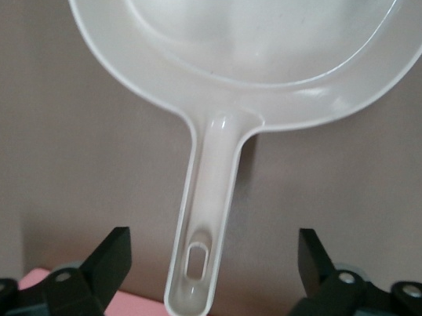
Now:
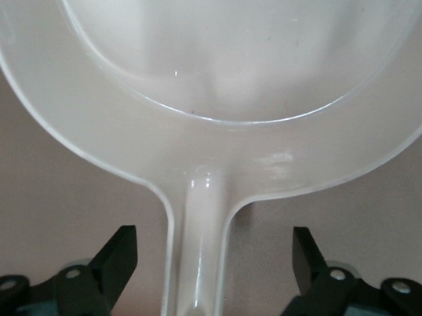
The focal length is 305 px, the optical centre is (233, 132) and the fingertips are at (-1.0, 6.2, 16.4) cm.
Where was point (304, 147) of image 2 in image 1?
[302, 102]
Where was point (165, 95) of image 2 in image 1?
[192, 57]
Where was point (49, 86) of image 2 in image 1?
[105, 32]
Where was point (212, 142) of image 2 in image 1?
[228, 96]
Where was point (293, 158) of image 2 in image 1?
[293, 110]
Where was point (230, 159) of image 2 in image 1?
[241, 106]
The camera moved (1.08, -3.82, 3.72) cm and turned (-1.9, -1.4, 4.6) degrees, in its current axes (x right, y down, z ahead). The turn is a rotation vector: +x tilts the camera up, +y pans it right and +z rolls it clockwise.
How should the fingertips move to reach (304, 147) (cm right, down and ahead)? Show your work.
Match in image 1: (302, 102)
Lens distortion: small
With the camera's turn undone = (302, 102) rotated by (1.9, 1.4, -4.6) degrees = (307, 86)
Parallax in y = 86 - 147 = -61 px
Pixels from centre = 86 - 132 = -46 px
Depth = (focal length * move down - pixels from centre * move ahead) / parallax = (305 * (-3.82) - (-46) * 3.72) / (-61) = (-1165.1 - (-171.12)) / (-61) = -993.98 / (-61) = 16.3 cm
Right of the camera = (x - centre x) * depth / focal length = (304 - 233) * 16.3 / 305 = 3.8 cm
Down from the camera = (y - centre y) * depth / focal length = (147 - 132) * 16.3 / 305 = 0.8 cm
Offset = (right, down, depth) - fingertips = (3.8, 0.8, 16.3) - (-1.0, 6.2, 16.4) = (4.8, -5.4, -0.1) cm
Is that point where the fingertips would close? no
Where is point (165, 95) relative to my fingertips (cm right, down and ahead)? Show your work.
Match in image 1: (192, 57)
Lens distortion: small
With the camera's turn undone = (192, 57) rotated by (1.9, 1.4, -4.6) degrees = (193, 50)
Parallax in y = 50 - 95 = -45 px
Pixels from centre = 50 - 132 = -82 px
Depth = (focal length * move down - pixels from centre * move ahead) / parallax = (305 * (-3.82) - (-82) * 3.72) / (-45) = (-1165.1 - (-305.04)) / (-45) = -860.06 / (-45) = 19.1 cm
Right of the camera = (x - centre x) * depth / focal length = (165 - 233) * 19.1 / 305 = -4.3 cm
Down from the camera = (y - centre y) * depth / focal length = (95 - 132) * 19.1 / 305 = -2.3 cm
Offset = (right, down, depth) - fingertips = (-4.3, -2.3, 19.1) - (-1.0, 6.2, 16.4) = (-3.3, -8.5, 2.7) cm
Is that point where the fingertips would close? no
